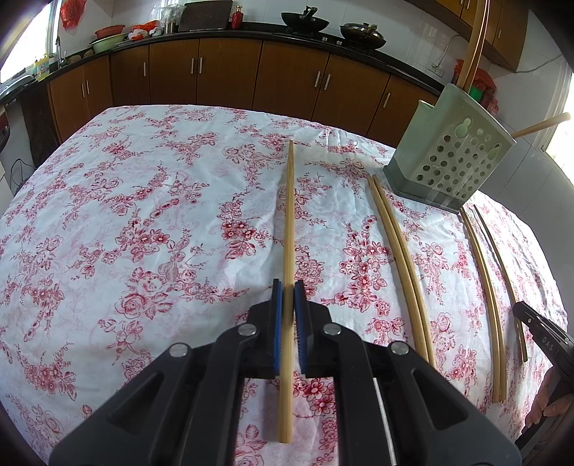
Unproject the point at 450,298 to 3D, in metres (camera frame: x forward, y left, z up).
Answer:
(0.149, -0.146, -0.057)

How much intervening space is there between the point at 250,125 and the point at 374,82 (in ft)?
3.884

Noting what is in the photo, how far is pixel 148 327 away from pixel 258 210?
11.3 centimetres

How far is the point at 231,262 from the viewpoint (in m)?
0.135

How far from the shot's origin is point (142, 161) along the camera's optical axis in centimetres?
18.0

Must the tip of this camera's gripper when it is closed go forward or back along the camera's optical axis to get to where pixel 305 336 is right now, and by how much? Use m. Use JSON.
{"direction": "back", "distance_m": 0.058}

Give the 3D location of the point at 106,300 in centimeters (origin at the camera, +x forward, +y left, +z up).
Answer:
(9.7, 11.0, -4.1)

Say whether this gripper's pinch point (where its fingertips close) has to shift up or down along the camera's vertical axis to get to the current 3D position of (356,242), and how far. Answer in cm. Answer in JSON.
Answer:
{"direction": "up", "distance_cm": 2.8}

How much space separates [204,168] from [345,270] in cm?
14.9

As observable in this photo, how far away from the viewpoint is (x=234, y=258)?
0.449 ft

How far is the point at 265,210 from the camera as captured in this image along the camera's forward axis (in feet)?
0.551

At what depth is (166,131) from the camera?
0.721ft

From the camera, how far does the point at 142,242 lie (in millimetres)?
128

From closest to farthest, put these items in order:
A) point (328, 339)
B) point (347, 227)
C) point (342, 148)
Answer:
point (328, 339) < point (347, 227) < point (342, 148)

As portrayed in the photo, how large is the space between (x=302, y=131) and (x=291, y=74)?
1.070m

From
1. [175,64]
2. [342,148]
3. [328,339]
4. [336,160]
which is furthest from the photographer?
[175,64]

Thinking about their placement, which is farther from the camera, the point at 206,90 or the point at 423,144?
the point at 206,90

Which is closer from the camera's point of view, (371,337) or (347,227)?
(371,337)

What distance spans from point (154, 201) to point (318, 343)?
155 mm

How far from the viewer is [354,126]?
4.057 ft

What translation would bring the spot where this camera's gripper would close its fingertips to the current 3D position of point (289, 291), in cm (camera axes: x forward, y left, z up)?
(-0.4, -0.2, 0.1)

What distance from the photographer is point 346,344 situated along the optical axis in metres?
0.064

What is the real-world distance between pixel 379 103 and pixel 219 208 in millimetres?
1360

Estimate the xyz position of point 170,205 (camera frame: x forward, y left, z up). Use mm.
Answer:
(152, 89, 22)

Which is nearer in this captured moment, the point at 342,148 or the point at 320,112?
the point at 342,148

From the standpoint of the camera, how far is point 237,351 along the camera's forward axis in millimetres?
62

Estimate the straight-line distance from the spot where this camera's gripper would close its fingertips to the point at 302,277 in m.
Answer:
0.015
